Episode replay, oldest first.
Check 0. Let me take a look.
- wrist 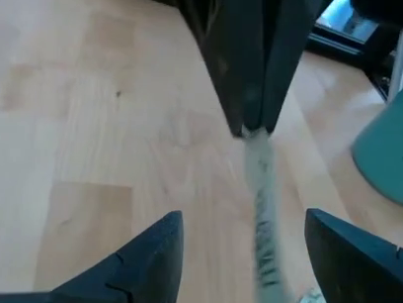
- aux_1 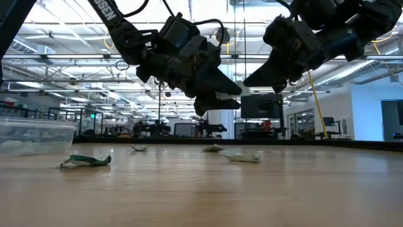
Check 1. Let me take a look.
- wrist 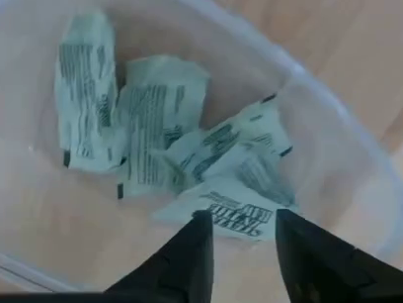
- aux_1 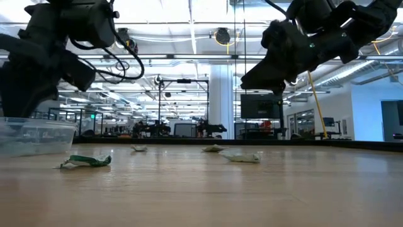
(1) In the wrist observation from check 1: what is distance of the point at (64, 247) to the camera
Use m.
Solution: Around 0.145 meters.
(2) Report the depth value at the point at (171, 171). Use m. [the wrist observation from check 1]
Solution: Around 0.126 meters.
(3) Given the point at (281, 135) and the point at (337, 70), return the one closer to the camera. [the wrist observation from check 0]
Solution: The point at (281, 135).
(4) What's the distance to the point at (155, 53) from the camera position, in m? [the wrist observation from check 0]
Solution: Around 0.330 meters.
